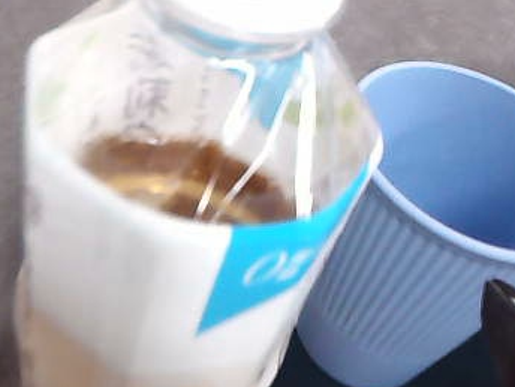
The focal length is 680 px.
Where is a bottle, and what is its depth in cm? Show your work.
Position in the image: (204, 146)
Endpoints: (26, 152), (371, 168)
Apparent size = √((371 − 26)² + (168 − 152)²) = 345 px
Real size ≈ 5.3 cm
Depth = focal length × real size / apparent size = 680 × 5.3 / 345 = 10.4 cm
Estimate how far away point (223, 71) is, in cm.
9.5
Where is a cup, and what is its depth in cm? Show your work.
Position in the image: (484, 191)
Endpoints: (427, 366), (500, 83)
Apparent size = √((500 − 427)² + (366 − 83)²) = 292 px
Real size ≈ 10.5 cm
Depth = focal length × real size / apparent size = 680 × 10.5 / 292 = 24.5 cm
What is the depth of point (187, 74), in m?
0.10
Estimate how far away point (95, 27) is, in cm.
10.3
